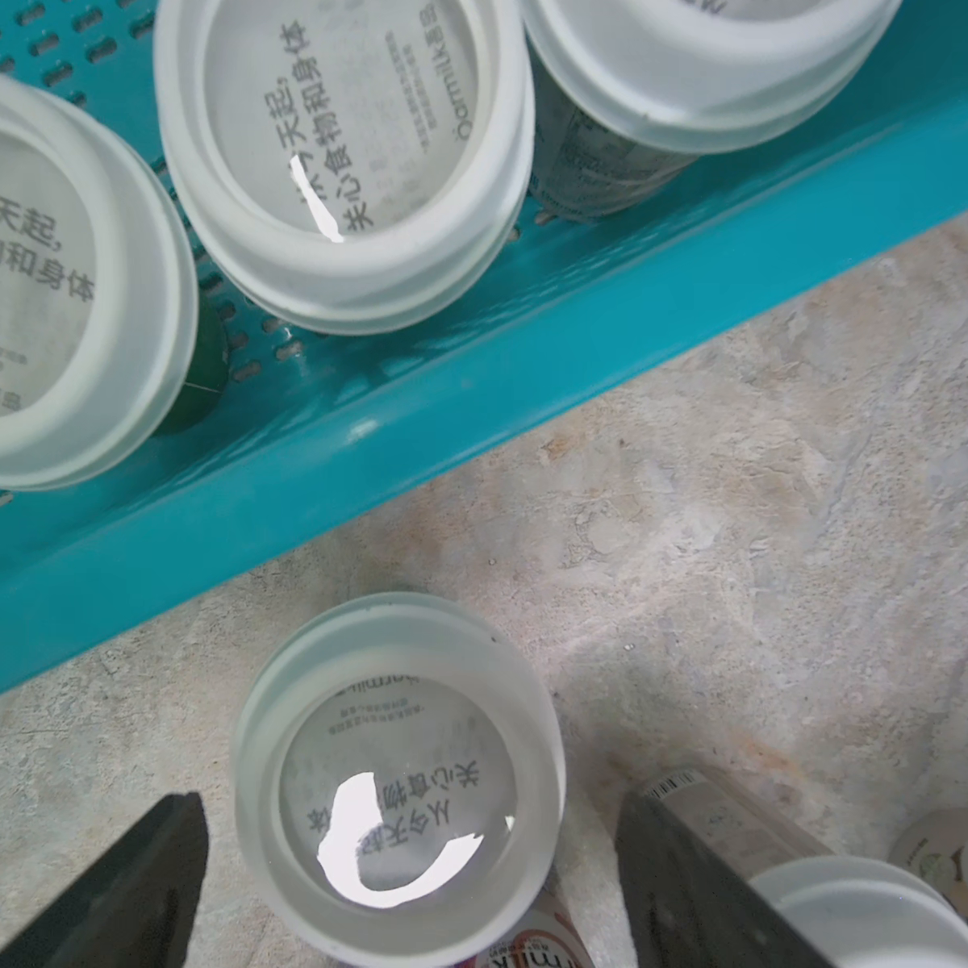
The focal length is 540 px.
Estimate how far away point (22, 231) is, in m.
0.101
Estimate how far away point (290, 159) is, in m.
0.099
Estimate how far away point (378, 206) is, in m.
0.100
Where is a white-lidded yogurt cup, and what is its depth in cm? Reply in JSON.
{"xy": [347, 115], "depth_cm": 9.9}
